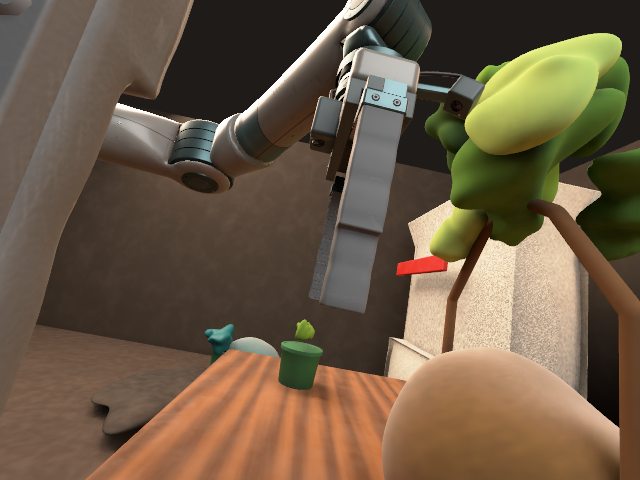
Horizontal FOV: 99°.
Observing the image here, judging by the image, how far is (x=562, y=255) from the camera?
1290 millimetres

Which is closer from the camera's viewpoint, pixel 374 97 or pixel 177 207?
pixel 374 97

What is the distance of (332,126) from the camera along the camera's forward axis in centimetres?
22.8

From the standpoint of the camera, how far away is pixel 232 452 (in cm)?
35.8

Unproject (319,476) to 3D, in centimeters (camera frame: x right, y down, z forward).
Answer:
(-0.1, 29.8, 34.4)

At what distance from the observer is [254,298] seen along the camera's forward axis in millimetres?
2485

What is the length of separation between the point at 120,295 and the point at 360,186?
2.91m

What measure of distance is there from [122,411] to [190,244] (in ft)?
5.17

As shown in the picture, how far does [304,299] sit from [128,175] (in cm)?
203.2

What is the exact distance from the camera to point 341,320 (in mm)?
2514

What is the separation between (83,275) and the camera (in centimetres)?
240.2

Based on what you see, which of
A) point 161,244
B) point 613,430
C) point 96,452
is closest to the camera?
point 613,430

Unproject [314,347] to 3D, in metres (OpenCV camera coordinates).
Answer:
(-0.014, 0.275, 0.699)

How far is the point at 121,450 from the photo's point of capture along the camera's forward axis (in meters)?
0.33

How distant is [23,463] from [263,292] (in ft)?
5.54

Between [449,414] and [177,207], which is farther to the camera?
[177,207]

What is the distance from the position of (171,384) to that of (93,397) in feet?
1.05

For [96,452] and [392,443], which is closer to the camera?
[392,443]

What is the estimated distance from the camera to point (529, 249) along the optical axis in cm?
128.5

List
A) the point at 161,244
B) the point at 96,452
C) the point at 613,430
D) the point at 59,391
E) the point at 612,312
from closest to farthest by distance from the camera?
the point at 613,430
the point at 96,452
the point at 59,391
the point at 612,312
the point at 161,244

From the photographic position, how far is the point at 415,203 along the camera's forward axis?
2.77 meters

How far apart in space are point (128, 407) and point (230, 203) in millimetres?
1792

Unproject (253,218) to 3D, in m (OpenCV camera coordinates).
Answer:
(-0.635, -0.205, 2.607)
